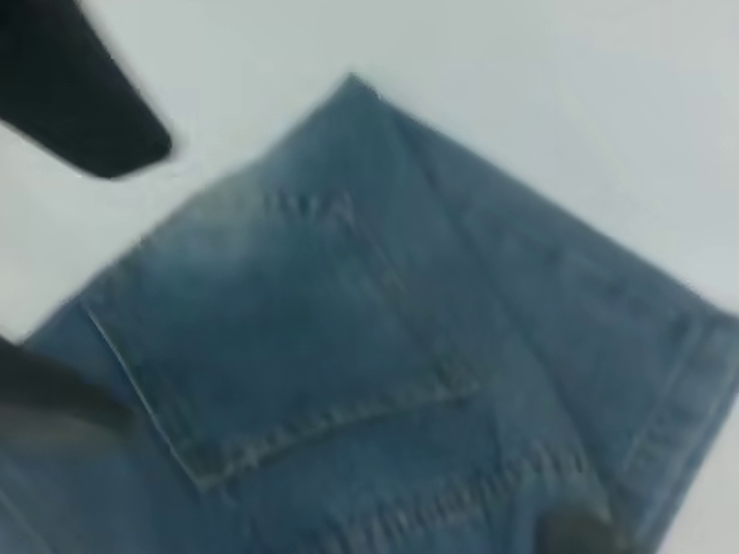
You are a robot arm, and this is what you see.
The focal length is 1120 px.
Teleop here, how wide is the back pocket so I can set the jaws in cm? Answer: Just about 11.8 cm.
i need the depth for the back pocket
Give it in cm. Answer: It's 47.7 cm away.
